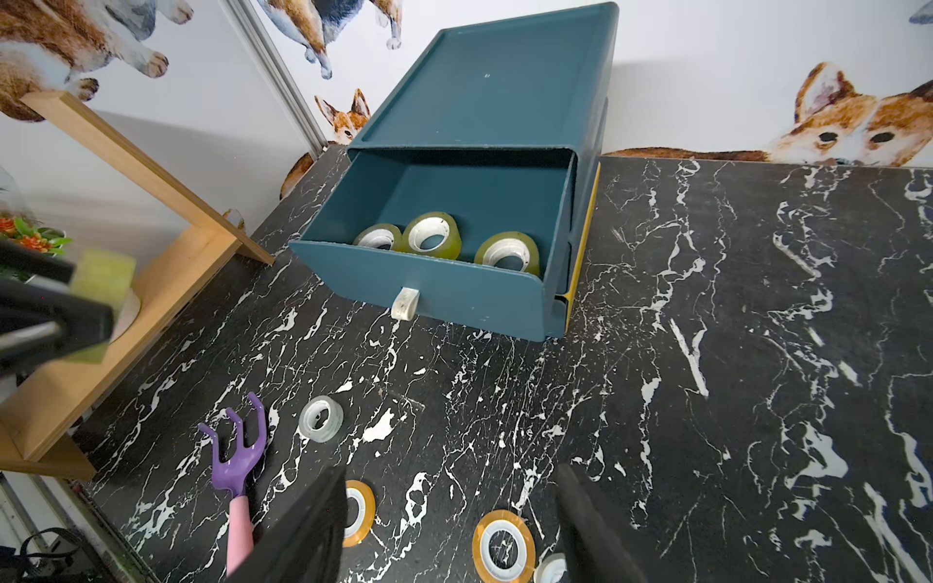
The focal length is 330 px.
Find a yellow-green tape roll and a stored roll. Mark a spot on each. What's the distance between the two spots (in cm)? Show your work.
Yellow-green tape roll: pixel (510, 244), depth ≈ 24.5 cm
Stored roll: pixel (384, 235), depth ≈ 29.2 cm
Gap across the image ≈ 10.6 cm
Depth gap = 29.2 − 24.5 = 4.7 cm
Total distance = √(gap across the image² + depth gap²) = √(10.6² + 4.7²) = 11.6 cm
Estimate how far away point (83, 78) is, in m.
0.473
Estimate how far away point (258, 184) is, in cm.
73.3
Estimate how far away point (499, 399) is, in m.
0.357
